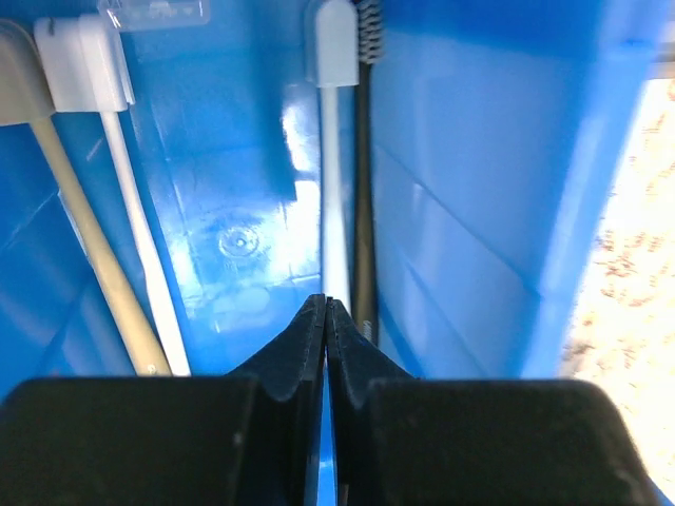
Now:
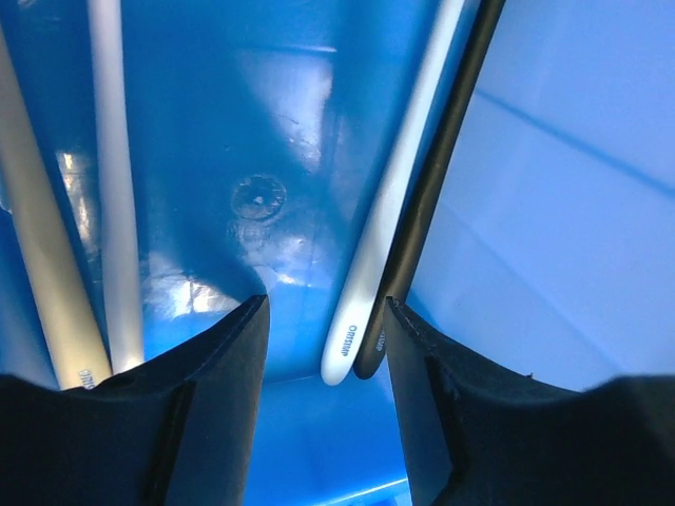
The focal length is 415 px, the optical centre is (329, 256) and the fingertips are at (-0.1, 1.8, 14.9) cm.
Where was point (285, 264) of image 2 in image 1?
[273, 283]
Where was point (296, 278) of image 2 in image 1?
[286, 293]
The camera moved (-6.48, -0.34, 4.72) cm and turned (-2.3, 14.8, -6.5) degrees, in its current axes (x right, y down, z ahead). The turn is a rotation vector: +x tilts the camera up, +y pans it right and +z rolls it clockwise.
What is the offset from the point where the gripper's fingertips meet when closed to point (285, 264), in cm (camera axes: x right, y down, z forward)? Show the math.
In image 1: (273, 283)
Lens distortion: small
With the camera's turn undone = (273, 283) rotated by (2.3, -14.8, 6.5) degrees = (156, 254)
Disparity in x = 156 − 285 = -129 px
Pixels from centre = 156 − 329 = -173 px
Depth = (focal length × move right − pixels from centre × move ahead) ÷ disparity = (415 × (-6.48) − (-173) × 4.72) ÷ (-129) = (-2689.2 − (-816.56)) ÷ (-129) = -1872.64 ÷ (-129) = 14.5 cm
Right of the camera = (x − centre x) × depth ÷ focal length = (285 − 329) × 14.5 ÷ 415 = -1.5 cm
Down from the camera = (y − centre y) × depth ÷ focal length = (264 − 256) × 14.5 ÷ 415 = 0.3 cm
Offset = (right, down, depth) − fingertips = (-1.5, 0.3, 14.5) − (-0.1, 1.8, 14.9) = (-1.4, -1.5, -0.4) cm
Is that point where the fingertips would close? maybe
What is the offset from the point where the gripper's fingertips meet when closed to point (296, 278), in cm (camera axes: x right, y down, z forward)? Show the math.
In image 1: (286, 293)
Lens distortion: small
With the camera's turn undone = (286, 293) rotated by (2.3, -14.8, 6.5) degrees = (169, 266)
Disparity in x = 169 − 296 = -127 px
Pixels from centre = 169 − 329 = -160 px
Depth = (focal length × move right − pixels from centre × move ahead) ÷ disparity = (415 × (-6.48) − (-160) × 4.72) ÷ (-127) = (-2689.2 − (-755.2)) ÷ (-127) = -1934 ÷ (-127) = 15.2 cm
Right of the camera = (x − centre x) × depth ÷ focal length = (296 − 329) × 15.2 ÷ 415 = -1.2 cm
Down from the camera = (y − centre y) × depth ÷ focal length = (278 − 256) × 15.2 ÷ 415 = 0.8 cm
Offset = (right, down, depth) − fingertips = (-1.2, 0.8, 15.2) − (-0.1, 1.8, 14.9) = (-1.1, -1.0, 0.3) cm
Is that point where the fingertips would close? maybe
